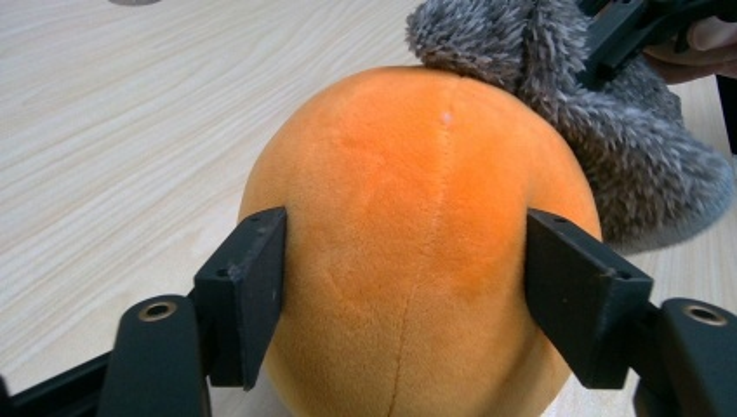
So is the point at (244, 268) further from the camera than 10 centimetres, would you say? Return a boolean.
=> false
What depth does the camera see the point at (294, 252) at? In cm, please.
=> 8.9 centimetres.
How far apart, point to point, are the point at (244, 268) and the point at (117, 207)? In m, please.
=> approx 0.164 metres
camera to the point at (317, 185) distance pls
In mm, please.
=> Somewhere near 90 millimetres.
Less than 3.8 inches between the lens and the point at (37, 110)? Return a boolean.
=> false
